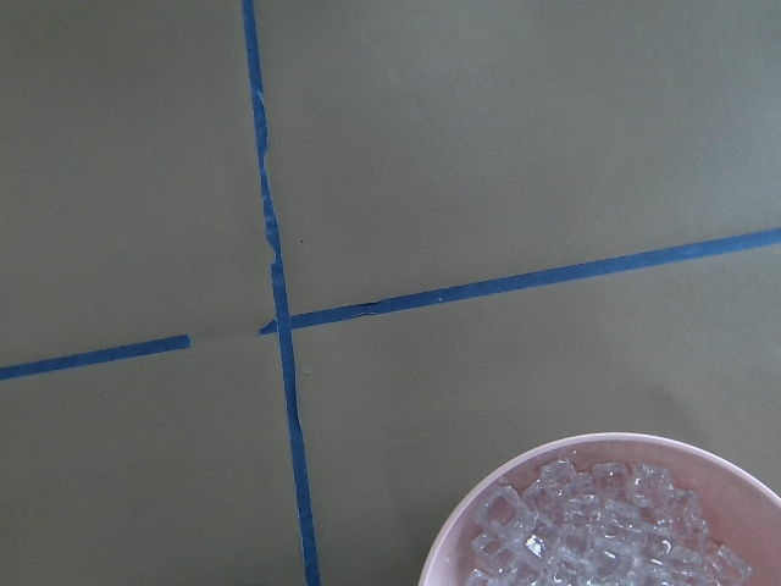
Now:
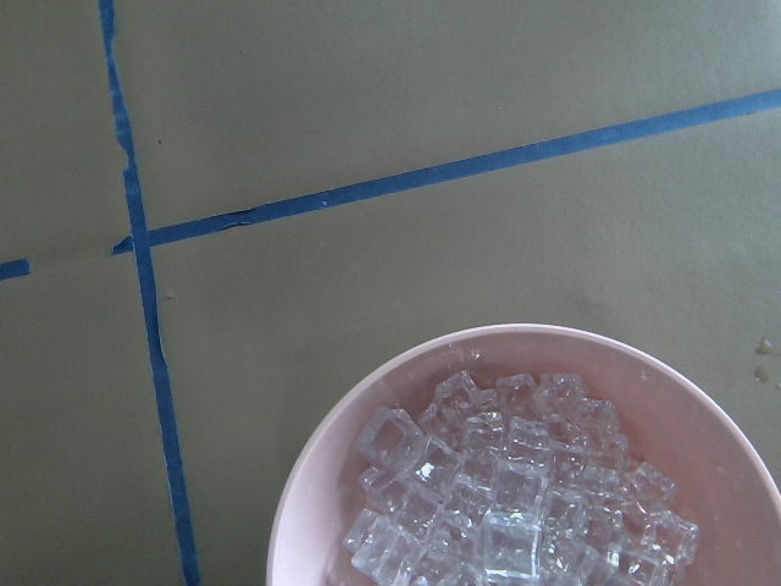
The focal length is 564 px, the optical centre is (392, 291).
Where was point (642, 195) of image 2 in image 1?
[721, 305]
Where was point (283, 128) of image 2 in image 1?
[406, 234]
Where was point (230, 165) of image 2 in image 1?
[360, 263]
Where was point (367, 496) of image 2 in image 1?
[477, 558]
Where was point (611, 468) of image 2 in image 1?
[694, 549]
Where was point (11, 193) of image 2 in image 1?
[177, 279]
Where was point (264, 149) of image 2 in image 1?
[389, 251]
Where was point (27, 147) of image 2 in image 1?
[192, 240]
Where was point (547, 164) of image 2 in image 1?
[636, 273]
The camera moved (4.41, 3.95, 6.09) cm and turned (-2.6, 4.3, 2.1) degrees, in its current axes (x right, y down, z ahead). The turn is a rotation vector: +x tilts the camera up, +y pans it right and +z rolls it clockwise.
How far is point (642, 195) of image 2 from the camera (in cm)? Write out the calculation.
Same point in image 1: (721, 305)
Lens distortion: small
Without the rotation = (721, 305) rotated by (2.6, -4.3, -2.1) degrees = (666, 269)
Shift in y = 269 - 195 = 74 px
Pixels from centre = 269 - 291 = -22 px
Depth = (focal length * move down - pixels from centre * move ahead) / shift = (564 * 3.95 - (-22) * 6.09) / 74 = (2227.8 - (-133.98)) / 74 = 2361.78 / 74 = 31.9 cm
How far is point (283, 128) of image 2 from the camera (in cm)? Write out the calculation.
Same point in image 1: (406, 234)
Lens distortion: small
Without the rotation = (406, 234) rotated by (2.6, -4.3, -2.1) degrees = (361, 208)
Shift in y = 208 - 128 = 80 px
Pixels from centre = 208 - 291 = -83 px
Depth = (focal length * move down - pixels from centre * move ahead) / shift = (564 * 3.95 - (-83) * 6.09) / 80 = (2227.8 - (-505.47)) / 80 = 2733.27 / 80 = 34.2 cm
